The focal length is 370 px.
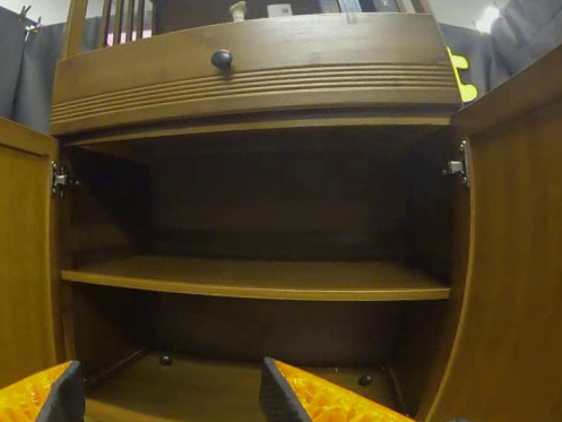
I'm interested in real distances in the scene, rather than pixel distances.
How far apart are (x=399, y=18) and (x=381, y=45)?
63 millimetres

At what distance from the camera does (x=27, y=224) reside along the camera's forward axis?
15.97 inches

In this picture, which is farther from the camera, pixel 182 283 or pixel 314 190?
pixel 314 190

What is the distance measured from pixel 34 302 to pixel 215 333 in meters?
0.486

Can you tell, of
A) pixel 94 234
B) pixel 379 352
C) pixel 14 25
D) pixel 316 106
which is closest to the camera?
pixel 316 106

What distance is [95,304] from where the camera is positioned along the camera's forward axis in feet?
1.879

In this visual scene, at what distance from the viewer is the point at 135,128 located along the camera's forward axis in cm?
42.8

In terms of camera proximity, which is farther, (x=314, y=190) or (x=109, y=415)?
(x=314, y=190)

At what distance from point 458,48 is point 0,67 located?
1.735 metres

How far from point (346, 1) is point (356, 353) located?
807 millimetres

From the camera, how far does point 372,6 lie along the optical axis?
53.1 cm

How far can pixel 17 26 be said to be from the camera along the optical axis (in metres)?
0.971

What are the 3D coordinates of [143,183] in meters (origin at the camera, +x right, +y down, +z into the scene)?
(-0.304, -0.070, 0.764)

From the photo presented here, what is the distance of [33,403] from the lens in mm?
83

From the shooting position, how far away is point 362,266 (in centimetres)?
60.8

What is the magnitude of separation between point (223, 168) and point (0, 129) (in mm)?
498

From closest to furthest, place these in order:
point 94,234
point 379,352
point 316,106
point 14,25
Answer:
point 316,106 → point 94,234 → point 379,352 → point 14,25

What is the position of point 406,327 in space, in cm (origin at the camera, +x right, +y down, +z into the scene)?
(25.1, 24.0, 63.6)

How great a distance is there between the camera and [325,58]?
0.404 meters

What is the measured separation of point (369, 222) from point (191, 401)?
0.529m

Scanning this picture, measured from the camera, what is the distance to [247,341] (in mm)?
812

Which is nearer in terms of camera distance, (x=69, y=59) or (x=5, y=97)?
(x=69, y=59)

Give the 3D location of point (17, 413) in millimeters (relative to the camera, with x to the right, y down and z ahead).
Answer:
(-75, 74, 74)
